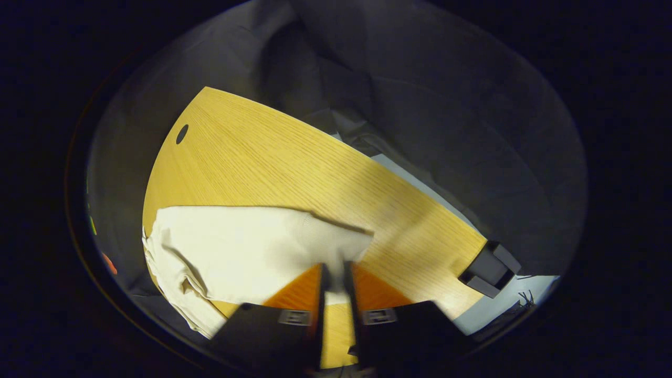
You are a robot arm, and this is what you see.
Prompt: How much farther from the viewer is the counter at (294, 163) than pixel (308, 242)? Report lengths in centimeters. Just the number.
Response: 2.4

Prompt: If I drew a straight line from the counter at (294, 163) to the sleeve cuff at (336, 247), how long would it be? Report lengths in centimeters. Just the number.
Response: 10.6

Prompt: Please report the distance between the lens and the sleeve cuff at (336, 247). Report lengths in centimeters. Just the number.
Response: 14.4

Prompt: Quick one: depth of pixel (462, 129)? Report lengths in centimeters. Just the number.
Response: 34.4

Prompt: What is the depth value of pixel (237, 287)? Report lengths in centimeters. Just the number.
Response: 15.0

Prompt: From where this photo was taken, how far away is pixel (422, 290)? Report lengths in centimeters. Just the number.
Response: 12.9

Prompt: Measure pixel (237, 287) to pixel (462, 129), straight line. Report lengths in centimeters. Just the number.
Response: 61.3

